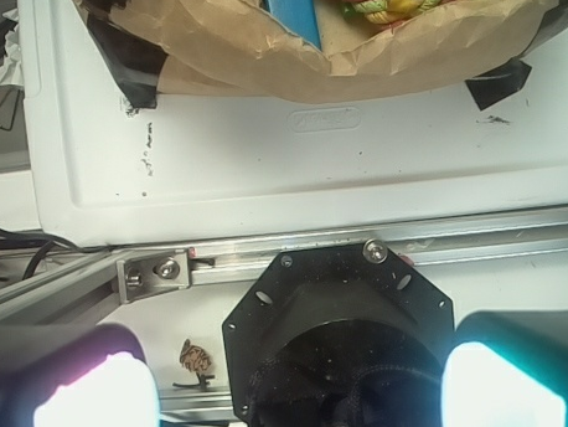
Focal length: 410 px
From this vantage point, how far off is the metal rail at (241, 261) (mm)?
Looks like 274 mm.
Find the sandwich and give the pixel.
I can't see the sandwich here.
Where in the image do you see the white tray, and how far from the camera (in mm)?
(341, 170), 269 mm
